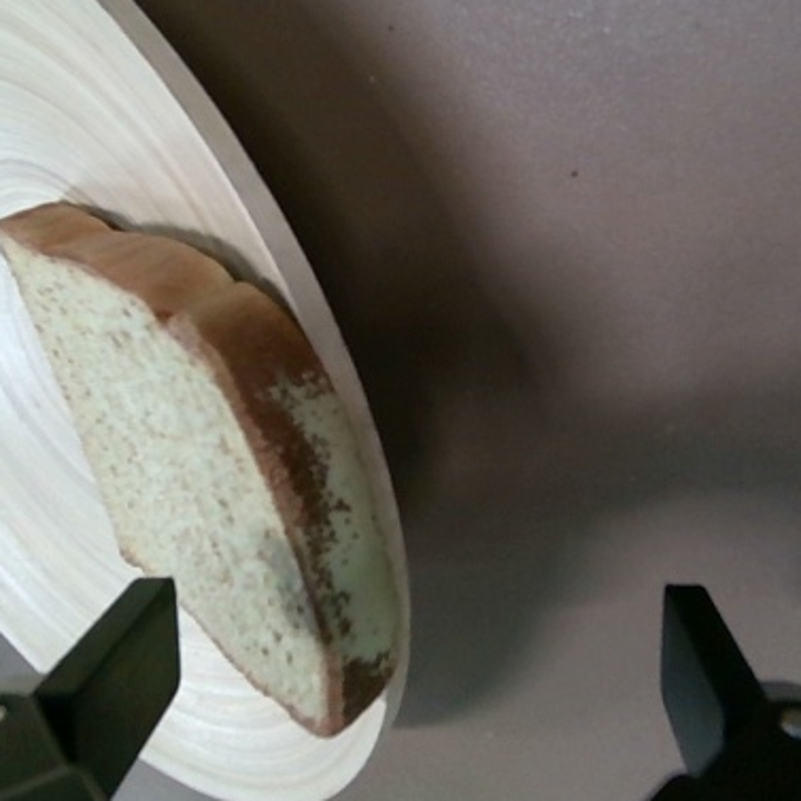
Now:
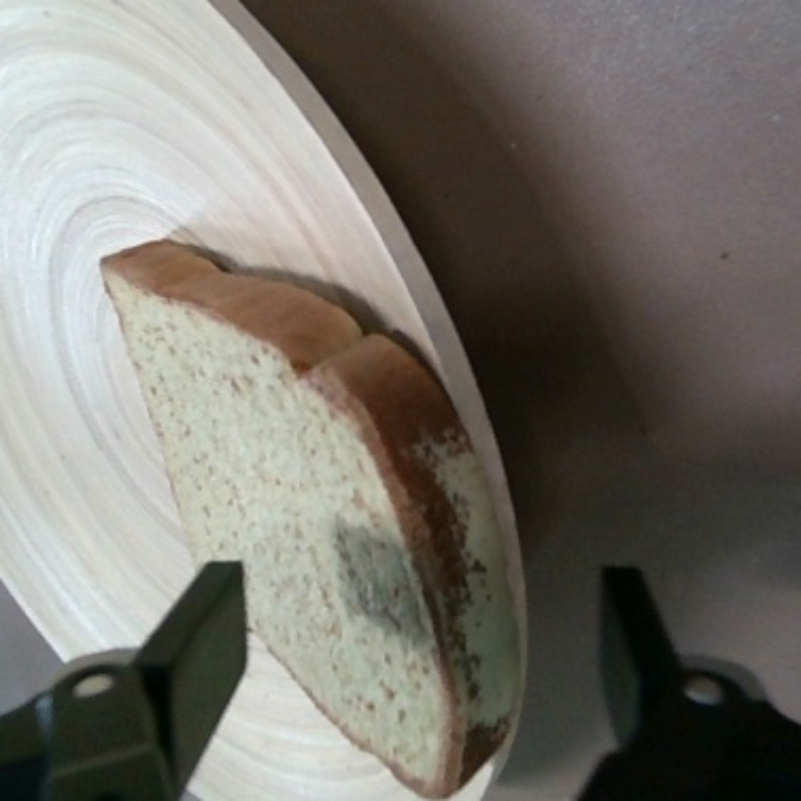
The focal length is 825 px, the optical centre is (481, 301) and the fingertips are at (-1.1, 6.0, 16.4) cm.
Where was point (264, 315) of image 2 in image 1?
[134, 268]
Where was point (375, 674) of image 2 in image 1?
[263, 619]
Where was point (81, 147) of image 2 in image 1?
out of view
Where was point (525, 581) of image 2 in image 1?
[401, 519]
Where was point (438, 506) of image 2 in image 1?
[296, 447]
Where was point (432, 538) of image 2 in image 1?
[290, 478]
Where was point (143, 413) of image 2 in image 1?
[52, 378]
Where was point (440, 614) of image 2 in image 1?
[303, 552]
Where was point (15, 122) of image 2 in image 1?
out of view
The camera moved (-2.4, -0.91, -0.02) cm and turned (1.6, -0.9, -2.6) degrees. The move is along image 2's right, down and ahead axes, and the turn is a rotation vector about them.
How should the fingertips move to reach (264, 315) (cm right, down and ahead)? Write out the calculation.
In image 1: (134, 268)
Lens distortion: small
With the camera's turn undone = (134, 268) rotated by (-1.6, 0.9, 2.6) degrees = (151, 276)
Parallax in x = 151 - 264 = -113 px
Pixels from centre = 151 - 481 = -330 px
Depth = (focal length * move right - pixels from centre * move ahead) / parallax = (825 * (-2.4) - (-330) * (-0.02)) / (-113) = (-1980 - 6.6) / (-113) = -1986.6 / (-113) = 17.6 cm
Right of the camera = (x - centre x) * depth / focal length = (264 - 481) * 17.6 / 825 = -4.6 cm
Down from the camera = (y - centre y) * depth / focal length = (315 - 301) * 17.6 / 825 = 0.3 cm
From the fingertips = (right, down, depth) - fingertips = (-4.6, 0.3, 17.6) - (-1.1, 6.0, 16.4) = (-3.5, -5.7, 1.2) cm
Is that point where the fingertips would close? no
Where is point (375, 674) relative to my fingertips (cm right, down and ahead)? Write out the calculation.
In image 1: (263, 619)
Lens distortion: small
With the camera's turn undone = (263, 619) rotated by (-1.6, 0.9, 2.6) degrees = (260, 634)
Parallax in x = 260 - 375 = -115 px
Pixels from centre = 260 - 481 = -221 px
Depth = (focal length * move right - pixels from centre * move ahead) / parallax = (825 * (-2.4) - (-221) * (-0.02)) / (-115) = (-1980 - 4.42) / (-115) = -1984.42 / (-115) = 17.3 cm
Right of the camera = (x - centre x) * depth / focal length = (375 - 481) * 17.3 / 825 = -2.2 cm
Down from the camera = (y - centre y) * depth / focal length = (674 - 301) * 17.3 / 825 = 7.8 cm
From the fingertips = (right, down, depth) - fingertips = (-2.2, 7.8, 17.3) - (-1.1, 6.0, 16.4) = (-1.1, 1.8, 0.9) cm
Is that point where the fingertips would close? no
